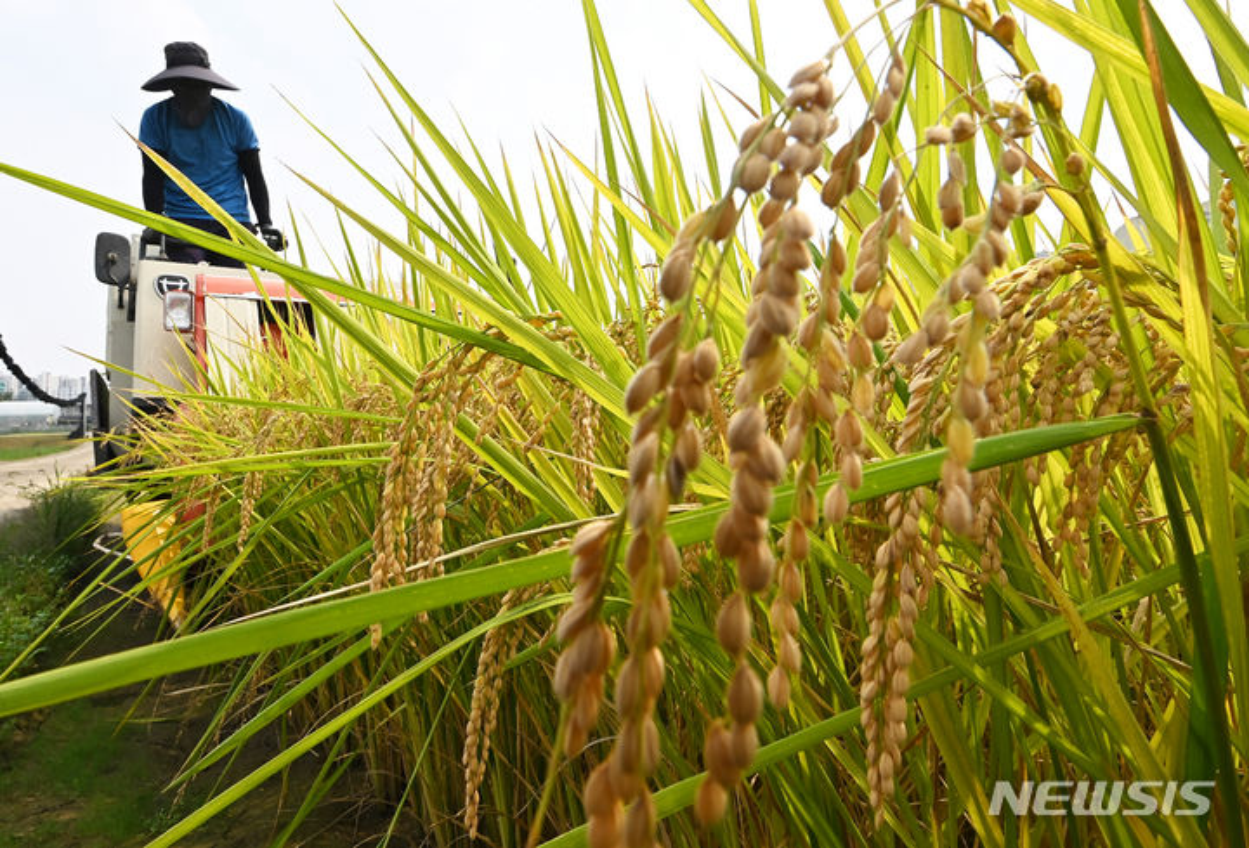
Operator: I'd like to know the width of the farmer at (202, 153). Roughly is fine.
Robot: ~0.4 meters.
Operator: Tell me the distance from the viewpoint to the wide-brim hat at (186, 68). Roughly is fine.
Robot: ~4.1 meters.
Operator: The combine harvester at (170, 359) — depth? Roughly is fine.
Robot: ~3.4 meters.
